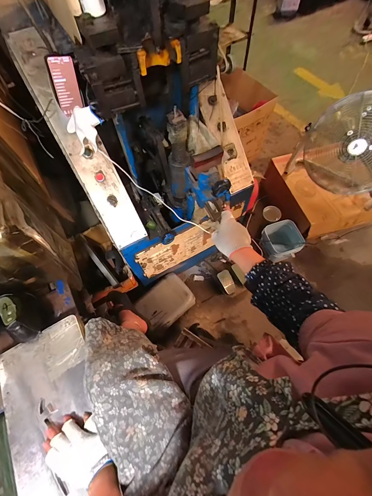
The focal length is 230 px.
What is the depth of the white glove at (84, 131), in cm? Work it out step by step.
Edge pixels: (83, 107), (83, 155)
Real span across the view ≈ 12.9 cm
Apparent span = 155 - 107 = 48 px
Depth = focal length · real span / apparent span = 230 · 12.9 / 48 = 61.8 cm
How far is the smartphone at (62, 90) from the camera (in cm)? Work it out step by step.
Edge pixels: (51, 55), (69, 117)
Real span across the view ≈ 18.5 cm
Apparent span = √((69 - 51)² + (117 - 55)²) = 65 px
Depth = focal length · real span / apparent span = 230 · 18.5 / 65 = 65.5 cm
